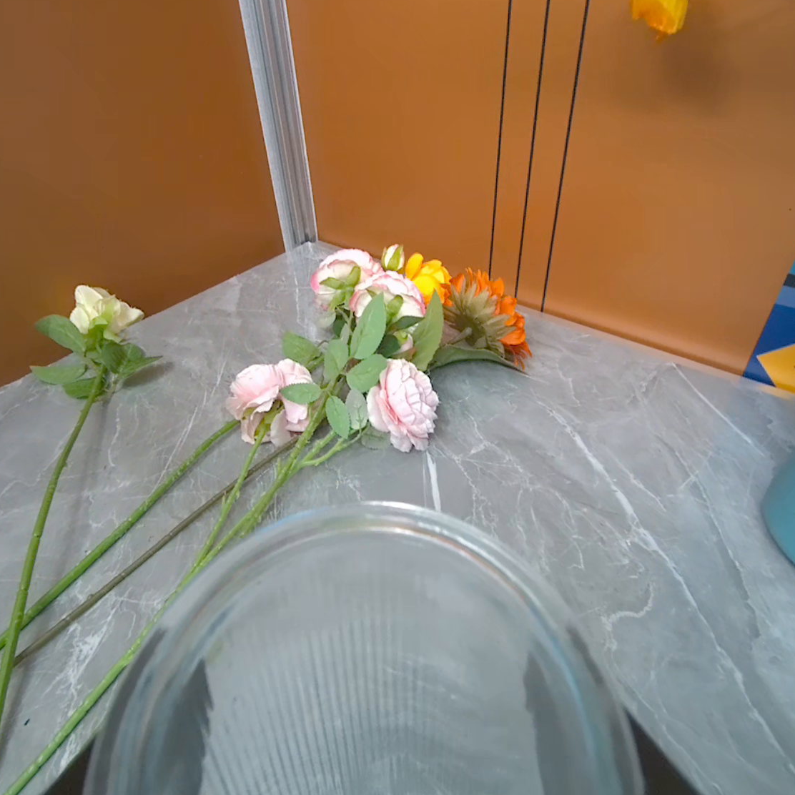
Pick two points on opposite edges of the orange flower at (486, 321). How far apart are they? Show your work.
True size ≈ 6.0 cm
Endpoints: (476, 347), (502, 282)
Size in pixels = sqrt((502 - 476)^2 + (347 - 282)^2) = 70 px
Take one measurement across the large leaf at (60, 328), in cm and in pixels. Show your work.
True size ≈ 5.4 cm
Endpoints: (43, 317), (85, 346)
Size in pixels = sqrt((85 - 43)^2 + (346 - 317)^2) = 51 px
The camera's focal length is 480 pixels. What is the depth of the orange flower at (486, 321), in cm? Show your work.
Distance from the camera = focal length * true size / size in pixels = 480 * 6.0 / 70 = 41.1 cm
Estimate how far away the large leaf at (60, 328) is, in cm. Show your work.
Distance from the camera = focal length * true size / size in pixels = 480 * 5.4 / 51 = 50.8 cm
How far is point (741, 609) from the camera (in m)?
0.272
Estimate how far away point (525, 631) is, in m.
0.073
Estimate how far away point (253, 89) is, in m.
0.660
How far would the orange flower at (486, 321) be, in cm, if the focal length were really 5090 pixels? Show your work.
Distance from the camera = focal length * true size / size in pixels = 5090 * 6.0 / 70 = 436.3 cm
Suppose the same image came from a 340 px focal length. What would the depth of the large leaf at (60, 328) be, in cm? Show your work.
Distance from the camera = focal length * true size / size in pixels = 340 * 5.4 / 51 = 36.0 cm
